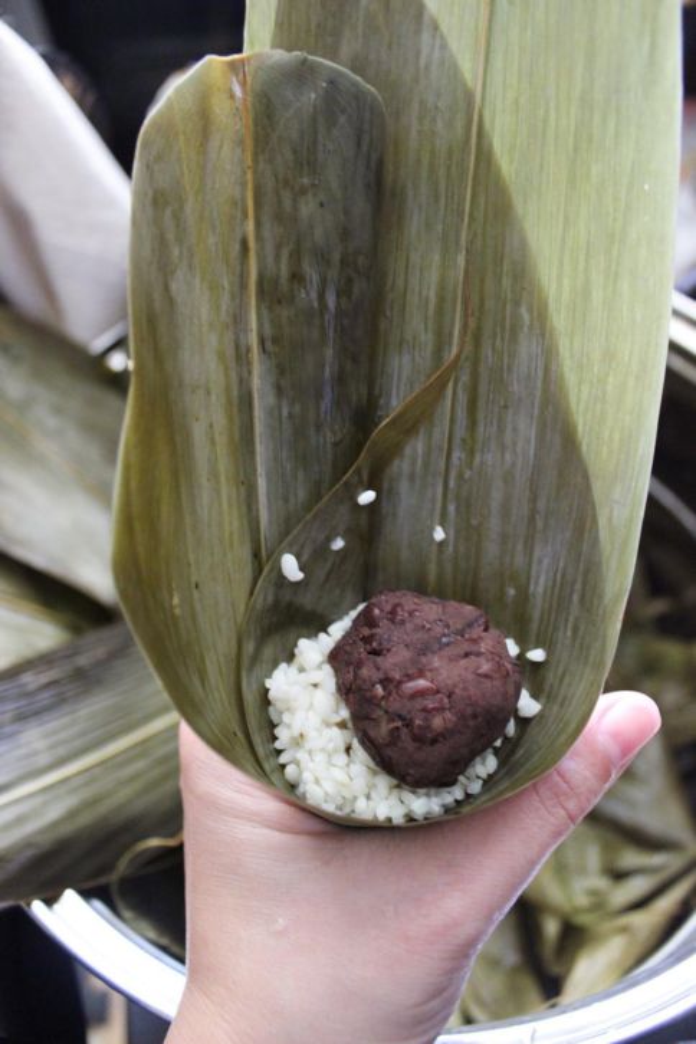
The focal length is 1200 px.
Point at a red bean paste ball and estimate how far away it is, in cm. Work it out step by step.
Position in the image: (424, 685)
Opposite edges: (384, 591), (462, 771)
Size in the image = sqrt((462 - 384)^2 + (771 - 591)^2) = 196 px
Actual size ≈ 4.1 cm
Distance from the camera = focal length * actual size / size in the image = 1200 * 4.1 / 196 = 25.1 cm
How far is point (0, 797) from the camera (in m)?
0.29
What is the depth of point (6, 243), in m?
0.37
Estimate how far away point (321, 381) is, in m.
0.28
